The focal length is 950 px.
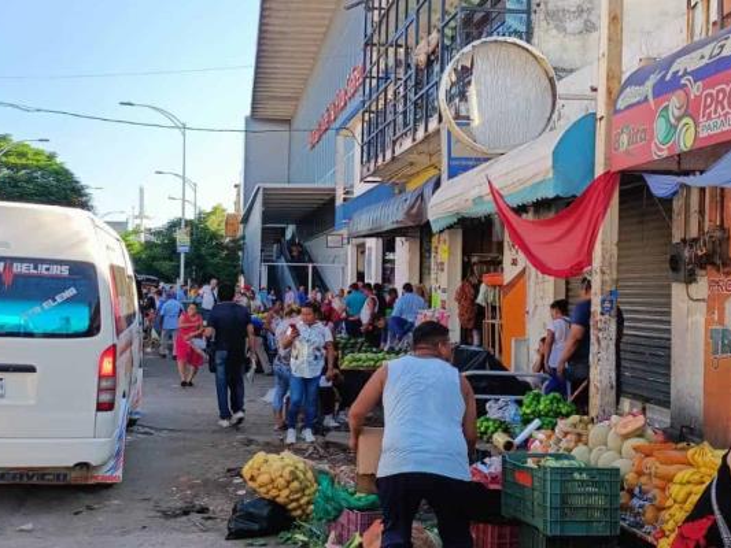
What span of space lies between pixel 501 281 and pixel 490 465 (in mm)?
8865

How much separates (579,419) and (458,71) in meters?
5.21

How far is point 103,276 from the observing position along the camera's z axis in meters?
7.35

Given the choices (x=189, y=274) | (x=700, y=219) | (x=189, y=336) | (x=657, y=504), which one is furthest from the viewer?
(x=189, y=274)

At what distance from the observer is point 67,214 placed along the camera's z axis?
25.0ft

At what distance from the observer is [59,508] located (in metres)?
7.20

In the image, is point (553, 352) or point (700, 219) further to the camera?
point (553, 352)

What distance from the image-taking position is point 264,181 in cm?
5380

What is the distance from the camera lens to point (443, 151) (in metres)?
15.4

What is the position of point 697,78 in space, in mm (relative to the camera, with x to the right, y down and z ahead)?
(2526, -1491, 7421)

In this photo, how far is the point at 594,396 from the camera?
8461mm

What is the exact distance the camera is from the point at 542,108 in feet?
36.3

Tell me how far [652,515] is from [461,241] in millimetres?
11681

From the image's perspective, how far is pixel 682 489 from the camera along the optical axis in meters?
5.82

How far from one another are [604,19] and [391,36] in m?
14.9

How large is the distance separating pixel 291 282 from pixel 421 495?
30830 mm

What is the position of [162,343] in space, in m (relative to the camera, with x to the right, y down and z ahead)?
(-4.64, 1.58, 21.60)

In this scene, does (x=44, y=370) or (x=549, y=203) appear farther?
(x=549, y=203)

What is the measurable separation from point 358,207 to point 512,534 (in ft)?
66.8

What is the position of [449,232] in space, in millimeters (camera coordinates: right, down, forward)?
(1556, -782, 17935)

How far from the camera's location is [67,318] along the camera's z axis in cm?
709

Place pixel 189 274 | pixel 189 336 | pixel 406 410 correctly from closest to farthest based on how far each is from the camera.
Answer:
pixel 406 410 < pixel 189 336 < pixel 189 274

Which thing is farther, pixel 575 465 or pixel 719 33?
pixel 719 33
